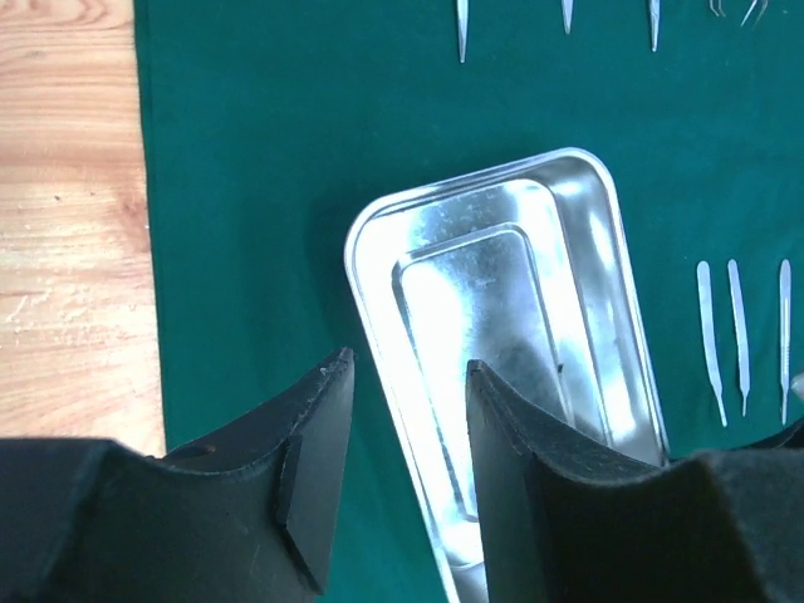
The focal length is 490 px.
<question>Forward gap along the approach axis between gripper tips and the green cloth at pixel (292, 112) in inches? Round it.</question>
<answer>6 inches.</answer>
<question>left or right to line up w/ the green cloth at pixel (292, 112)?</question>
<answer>Left.</answer>
